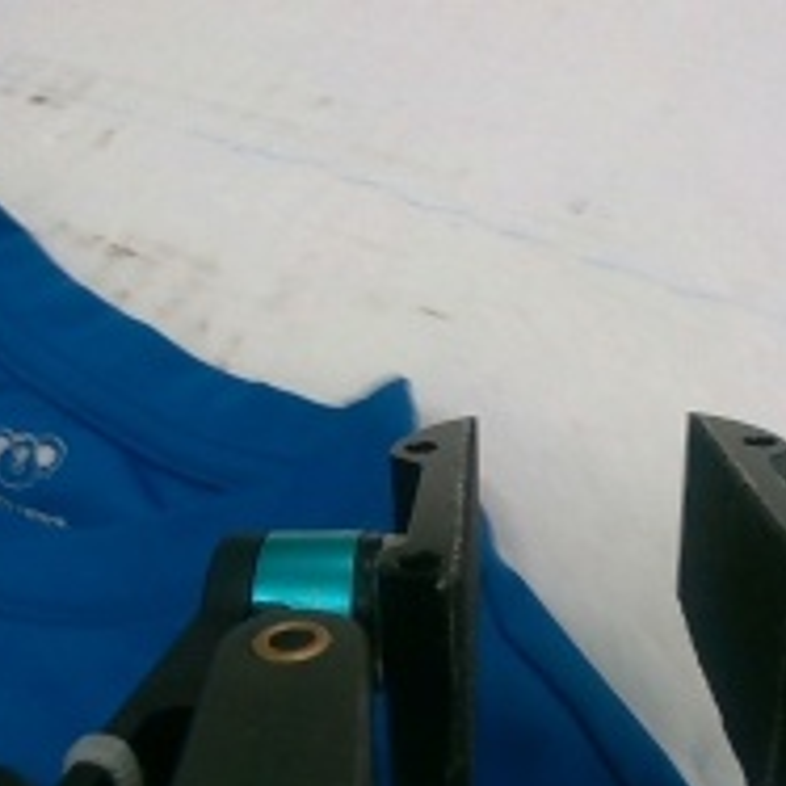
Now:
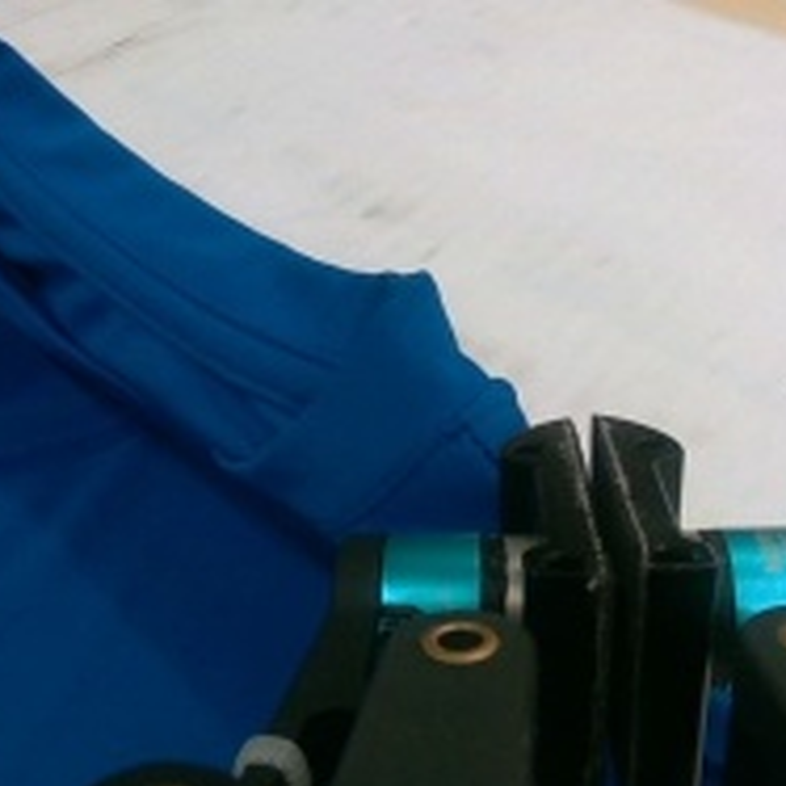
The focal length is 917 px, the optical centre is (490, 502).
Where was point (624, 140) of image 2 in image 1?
out of view
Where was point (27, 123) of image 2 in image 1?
out of view
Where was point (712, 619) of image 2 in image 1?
on the gripper
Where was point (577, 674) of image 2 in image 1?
on the gripper
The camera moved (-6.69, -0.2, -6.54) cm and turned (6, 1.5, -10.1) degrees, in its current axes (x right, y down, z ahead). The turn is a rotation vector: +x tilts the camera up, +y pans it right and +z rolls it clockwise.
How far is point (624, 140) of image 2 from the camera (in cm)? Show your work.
Match in image 1: out of view, so can't triangulate
Depth by eye ≈ 34.3 cm
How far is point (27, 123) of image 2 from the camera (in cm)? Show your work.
Match in image 1: out of view, so can't triangulate
Depth by eye ≈ 17.2 cm
